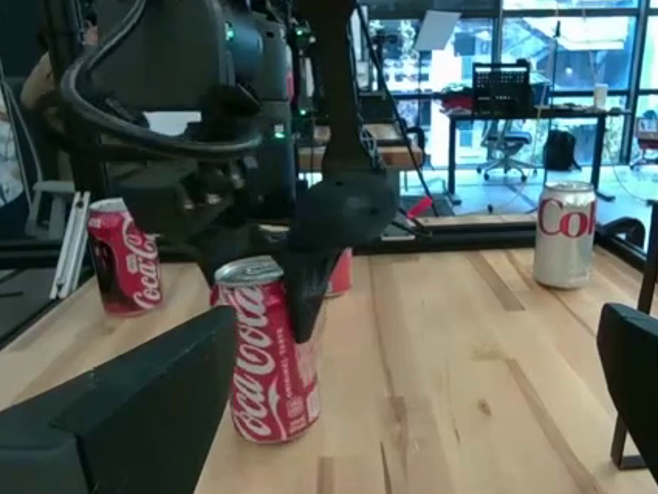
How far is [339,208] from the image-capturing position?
0.981 feet

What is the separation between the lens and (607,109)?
398.9 cm

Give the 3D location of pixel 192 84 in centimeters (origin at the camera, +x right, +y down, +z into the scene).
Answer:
(-6.4, -7.7, 24.5)

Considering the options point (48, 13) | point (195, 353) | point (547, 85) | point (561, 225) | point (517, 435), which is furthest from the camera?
point (547, 85)

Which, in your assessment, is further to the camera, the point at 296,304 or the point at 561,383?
the point at 561,383

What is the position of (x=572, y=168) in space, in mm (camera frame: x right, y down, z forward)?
(2102, -685, 4107)

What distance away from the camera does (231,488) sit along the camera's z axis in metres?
0.354

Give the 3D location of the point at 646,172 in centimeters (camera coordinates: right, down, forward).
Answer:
(287.2, -67.6, 421.2)

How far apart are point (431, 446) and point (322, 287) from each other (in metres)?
0.145

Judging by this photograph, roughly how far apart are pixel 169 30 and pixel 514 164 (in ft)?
14.159

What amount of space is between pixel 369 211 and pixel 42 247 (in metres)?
0.704

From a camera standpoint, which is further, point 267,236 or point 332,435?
point 332,435

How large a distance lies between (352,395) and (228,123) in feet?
0.841

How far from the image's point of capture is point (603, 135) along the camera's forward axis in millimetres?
3978

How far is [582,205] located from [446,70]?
394.0cm

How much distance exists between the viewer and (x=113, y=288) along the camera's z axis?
627mm

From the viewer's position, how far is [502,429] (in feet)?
1.204

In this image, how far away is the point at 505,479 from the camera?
32.4cm

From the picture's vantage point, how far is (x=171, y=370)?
8.0 centimetres

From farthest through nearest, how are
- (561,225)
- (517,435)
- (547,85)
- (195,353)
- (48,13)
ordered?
(547,85) → (48,13) → (561,225) → (517,435) → (195,353)

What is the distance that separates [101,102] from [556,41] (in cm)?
465.9

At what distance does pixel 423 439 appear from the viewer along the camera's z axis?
37.0 centimetres

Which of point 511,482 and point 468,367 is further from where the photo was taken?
point 468,367
